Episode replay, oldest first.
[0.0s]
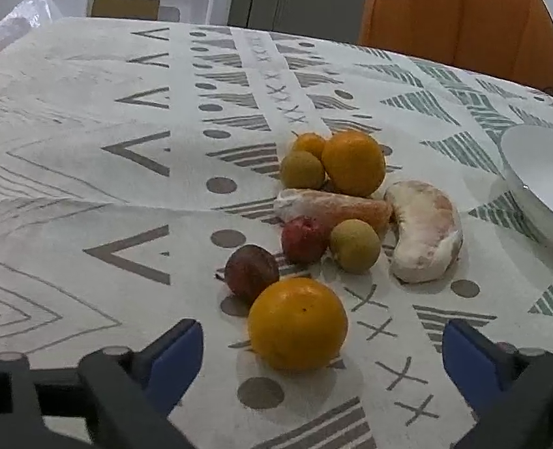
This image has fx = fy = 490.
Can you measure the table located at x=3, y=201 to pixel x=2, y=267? 5.1 cm.
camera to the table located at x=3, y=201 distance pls 23.9 cm.
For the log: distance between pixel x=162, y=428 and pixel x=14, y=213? 20.7 cm.
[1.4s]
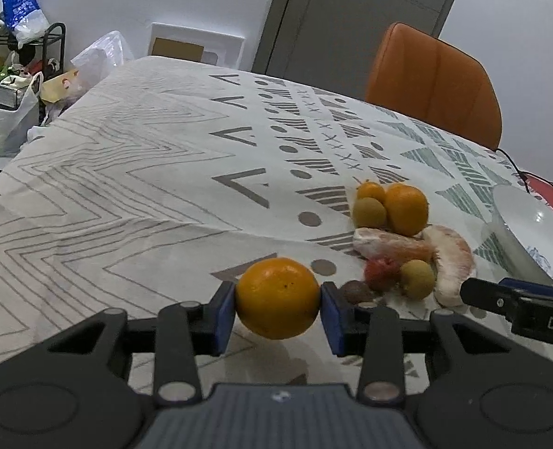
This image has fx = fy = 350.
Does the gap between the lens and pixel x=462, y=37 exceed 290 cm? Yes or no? No.
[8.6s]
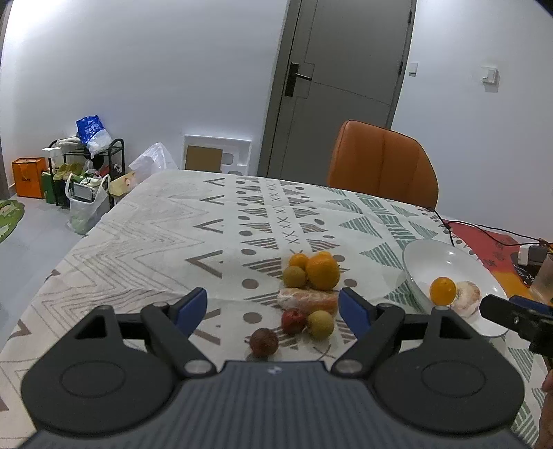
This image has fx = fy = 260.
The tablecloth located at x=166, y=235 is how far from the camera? 32.1 cm.
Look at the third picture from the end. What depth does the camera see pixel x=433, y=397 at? 19.3 cm.
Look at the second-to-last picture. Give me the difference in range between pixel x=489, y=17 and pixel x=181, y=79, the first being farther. 75.2 cm.
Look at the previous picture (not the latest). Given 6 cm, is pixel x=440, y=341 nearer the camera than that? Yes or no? No.
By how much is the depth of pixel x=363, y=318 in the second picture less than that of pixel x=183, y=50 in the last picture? 118.0 cm.
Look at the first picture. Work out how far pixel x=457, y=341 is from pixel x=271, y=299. 7.9 cm.
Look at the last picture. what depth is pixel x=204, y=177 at 51.3 cm.
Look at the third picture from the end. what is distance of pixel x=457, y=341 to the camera 12.8 cm.
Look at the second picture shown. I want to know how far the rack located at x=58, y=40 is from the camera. 132.3 cm.
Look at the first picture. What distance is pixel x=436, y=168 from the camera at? 35.3 cm.
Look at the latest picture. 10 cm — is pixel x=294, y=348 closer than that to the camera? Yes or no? No.
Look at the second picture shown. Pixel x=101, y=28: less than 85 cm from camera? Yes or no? No.
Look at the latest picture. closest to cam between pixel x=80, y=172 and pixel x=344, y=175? Pixel x=344, y=175.
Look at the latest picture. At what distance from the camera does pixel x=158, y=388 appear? 4.7 cm.
